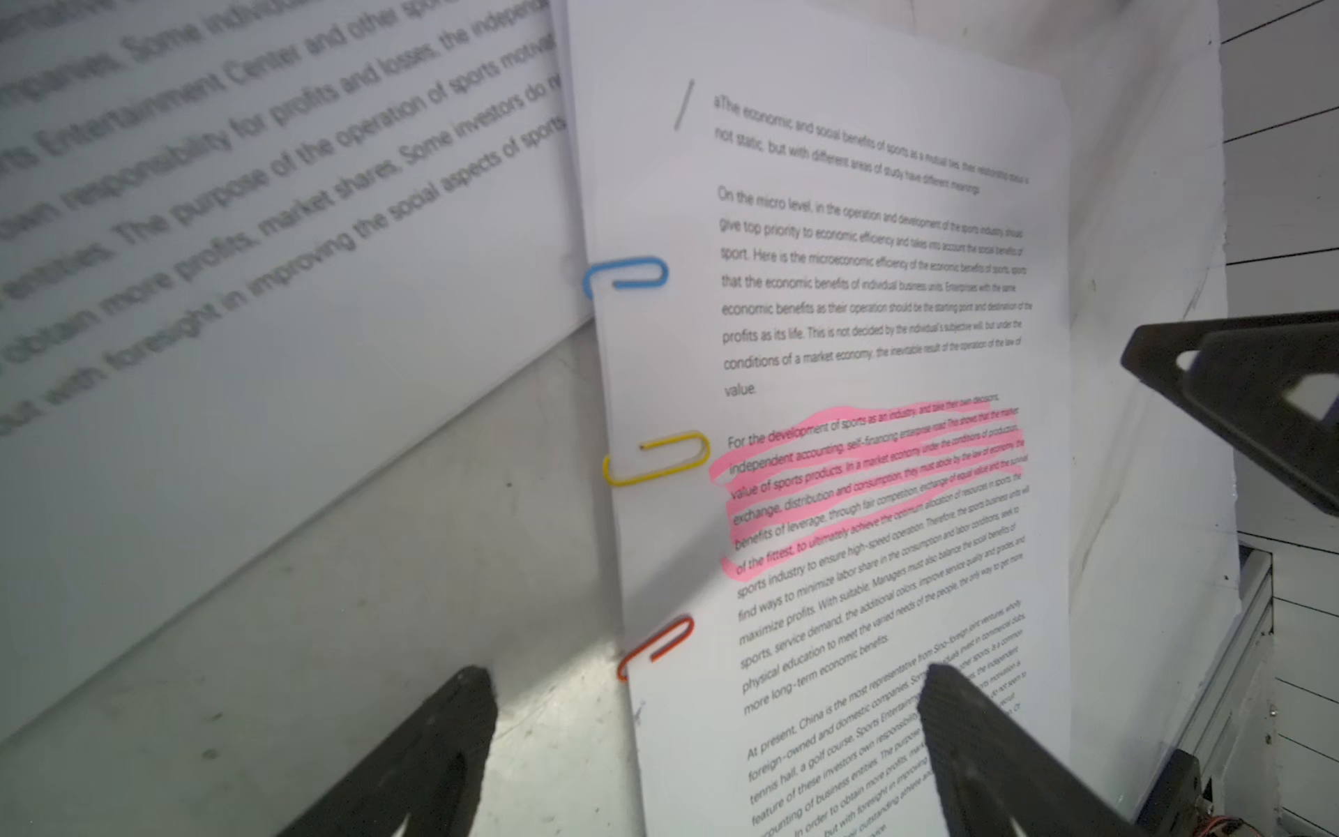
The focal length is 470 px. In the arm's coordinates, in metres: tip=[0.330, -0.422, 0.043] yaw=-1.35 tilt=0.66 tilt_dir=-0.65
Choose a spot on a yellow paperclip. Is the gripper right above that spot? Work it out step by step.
Yellow paperclip: at (694, 434)
Going straight down, the gripper lands at: (648, 638)
Offset right in the picture ≈ 0.012 m
Offset up in the picture ≈ 0.046 m
Picture right, in the arm's axes = (cos(yaw), sin(yaw)) = (cos(-1.35), sin(-1.35)) = (0.219, -0.976)
Picture up, in the arm's axes = (-sin(yaw), cos(yaw)) = (0.976, 0.219)
Move = offset right * picture right + offset up * picture up = 0.012 * (0.219, -0.976) + 0.046 * (0.976, 0.219) = (0.048, -0.002) m
New position = tip + move = (0.330, -0.422) + (0.048, -0.002) = (0.378, -0.424) m
Distance to move = sqrt(0.048^2 + (-0.002)^2) = 0.048 m
Lined up (within 0.02 m)? 0.048 >= 0.02, so no
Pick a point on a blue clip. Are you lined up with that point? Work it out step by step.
Blue clip: at (644, 259)
Going straight down, the gripper lands at: (648, 638)
Offset right in the picture ≈ -0.002 m
Offset up in the picture ≈ 0.083 m
Picture right, in the arm's axes = (cos(yaw), sin(yaw)) = (cos(-1.35), sin(-1.35)) = (0.219, -0.976)
Picture up, in the arm's axes = (-sin(yaw), cos(yaw)) = (0.976, 0.219)
Move = offset right * picture right + offset up * picture up = -0.002 * (0.219, -0.976) + 0.083 * (0.976, 0.219) = (0.081, 0.020) m
New position = tip + move = (0.330, -0.422) + (0.081, 0.020) = (0.411, -0.402) m
Distance to move = sqrt(0.081^2 + 0.020^2) = 0.083 m
Lined up (within 0.02 m)? 0.083 >= 0.02, so no
